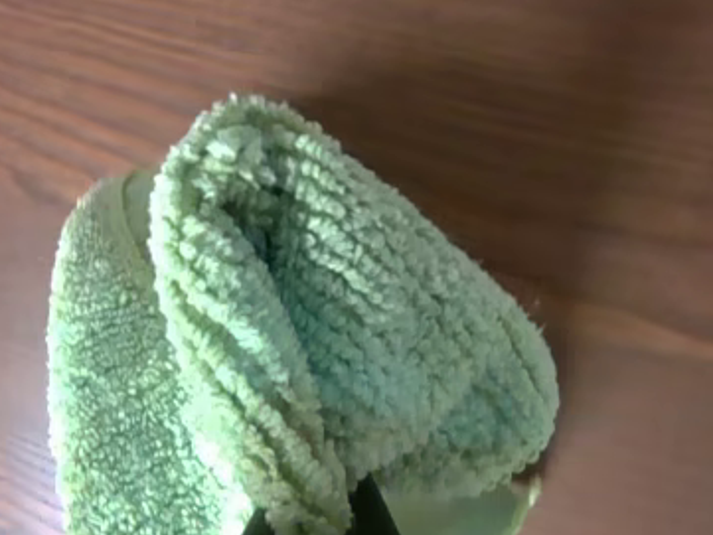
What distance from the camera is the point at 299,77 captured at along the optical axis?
287 millimetres

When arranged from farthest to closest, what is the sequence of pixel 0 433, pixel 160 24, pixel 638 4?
pixel 0 433, pixel 160 24, pixel 638 4

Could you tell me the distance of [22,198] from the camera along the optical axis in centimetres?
31.6

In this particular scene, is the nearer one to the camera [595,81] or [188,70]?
[595,81]

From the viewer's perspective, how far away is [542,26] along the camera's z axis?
26.9 centimetres

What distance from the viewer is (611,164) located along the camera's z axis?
270mm

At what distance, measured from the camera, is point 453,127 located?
27.9cm

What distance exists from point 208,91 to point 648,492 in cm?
26.5

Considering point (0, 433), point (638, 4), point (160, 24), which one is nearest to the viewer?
point (638, 4)

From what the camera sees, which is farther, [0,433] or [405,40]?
[0,433]

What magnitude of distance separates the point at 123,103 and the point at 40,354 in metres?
0.137

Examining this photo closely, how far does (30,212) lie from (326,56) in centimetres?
16.9

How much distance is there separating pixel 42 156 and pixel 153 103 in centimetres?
6.6

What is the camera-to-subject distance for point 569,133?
0.891ft

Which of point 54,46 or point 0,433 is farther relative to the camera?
point 0,433

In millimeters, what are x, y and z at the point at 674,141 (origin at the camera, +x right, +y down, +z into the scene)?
(127, -51, 266)

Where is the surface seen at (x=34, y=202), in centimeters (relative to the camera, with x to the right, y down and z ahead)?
(-16.4, -3.3, 31.5)

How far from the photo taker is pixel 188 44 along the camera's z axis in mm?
293

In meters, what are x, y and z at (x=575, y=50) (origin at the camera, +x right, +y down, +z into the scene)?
(0.089, -0.088, 0.268)

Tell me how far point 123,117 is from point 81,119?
0.074ft

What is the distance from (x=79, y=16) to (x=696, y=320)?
30.9 cm

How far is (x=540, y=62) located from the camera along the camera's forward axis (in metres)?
0.270

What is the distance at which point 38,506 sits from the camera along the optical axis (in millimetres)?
335
